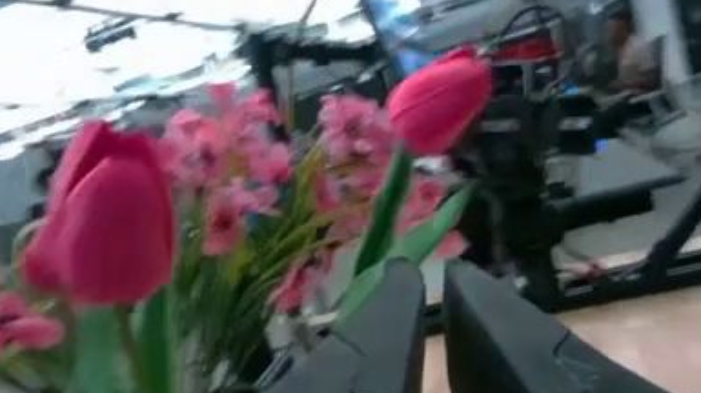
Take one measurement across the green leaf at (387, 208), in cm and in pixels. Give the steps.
Physical span ≈ 4.9 cm
Edges: (368, 267), (407, 152)
Span in pixels = √((407 − 368)² + (267 − 152)²) = 121 px
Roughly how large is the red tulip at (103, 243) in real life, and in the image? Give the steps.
Physical span ≈ 4.4 cm
Edges: (83, 303), (142, 135)
Span in pixels = √((142 − 83)² + (303 − 135)²) = 178 px
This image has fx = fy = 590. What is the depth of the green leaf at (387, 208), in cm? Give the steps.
Depth = focal length × physical span / span in pixels = 590 × 4.9 / 121 = 23.9 cm
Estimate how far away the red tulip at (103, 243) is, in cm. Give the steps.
Depth = focal length × physical span / span in pixels = 590 × 4.4 / 178 = 14.6 cm
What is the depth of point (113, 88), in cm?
474.1
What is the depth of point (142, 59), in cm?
472.0
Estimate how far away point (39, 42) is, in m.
4.575
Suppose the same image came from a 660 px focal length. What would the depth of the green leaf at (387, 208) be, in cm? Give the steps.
Depth = focal length × physical span / span in pixels = 660 × 4.9 / 121 = 26.7 cm
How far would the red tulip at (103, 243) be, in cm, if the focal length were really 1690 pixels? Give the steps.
Depth = focal length × physical span / span in pixels = 1690 × 4.4 / 178 = 41.8 cm
